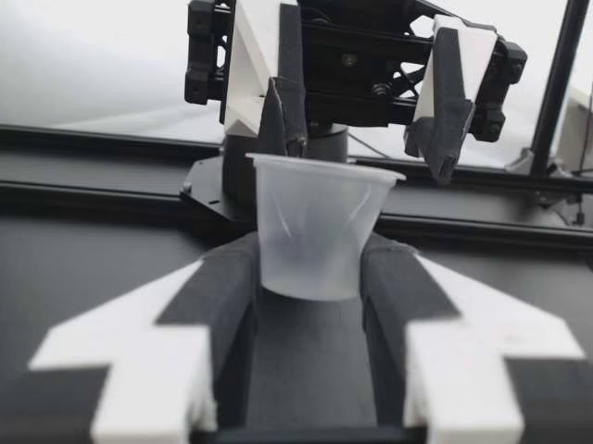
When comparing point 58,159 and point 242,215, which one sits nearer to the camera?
point 242,215

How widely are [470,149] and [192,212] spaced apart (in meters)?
0.429

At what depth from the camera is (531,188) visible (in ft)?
2.397

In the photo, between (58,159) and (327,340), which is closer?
(327,340)

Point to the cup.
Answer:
[320,226]

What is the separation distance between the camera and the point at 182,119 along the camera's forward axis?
2.875ft

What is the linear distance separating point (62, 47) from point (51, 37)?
0.060 feet

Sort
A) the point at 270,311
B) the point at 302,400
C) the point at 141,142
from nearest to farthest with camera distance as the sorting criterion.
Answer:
the point at 302,400 < the point at 270,311 < the point at 141,142

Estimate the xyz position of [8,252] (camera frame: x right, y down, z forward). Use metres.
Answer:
(-0.255, 0.028, 0.492)

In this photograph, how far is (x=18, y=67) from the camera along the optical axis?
31.08 inches

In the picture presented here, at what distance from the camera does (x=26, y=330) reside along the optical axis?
40.2 centimetres

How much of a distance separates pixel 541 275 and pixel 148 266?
343mm

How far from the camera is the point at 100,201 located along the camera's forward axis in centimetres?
57.6

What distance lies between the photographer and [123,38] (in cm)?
81.3

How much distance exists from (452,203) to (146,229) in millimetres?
333

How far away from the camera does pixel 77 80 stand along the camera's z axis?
2.697 ft

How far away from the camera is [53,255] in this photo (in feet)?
1.617

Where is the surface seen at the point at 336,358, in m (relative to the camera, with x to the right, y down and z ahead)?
(0.015, 0.095, 0.402)
